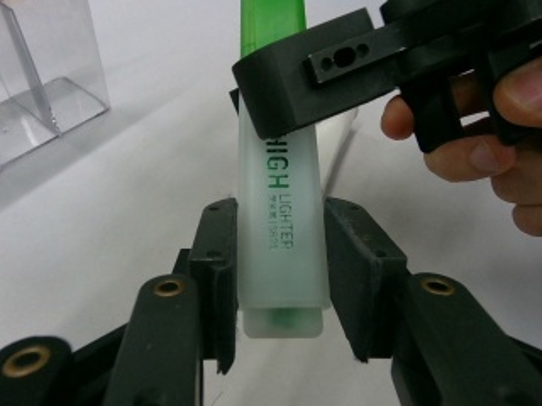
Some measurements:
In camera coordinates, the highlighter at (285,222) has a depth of 0.088 metres.
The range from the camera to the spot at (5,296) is 0.162 metres.
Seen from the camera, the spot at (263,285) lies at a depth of 0.083 metres.
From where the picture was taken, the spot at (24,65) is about 0.184 metres away.
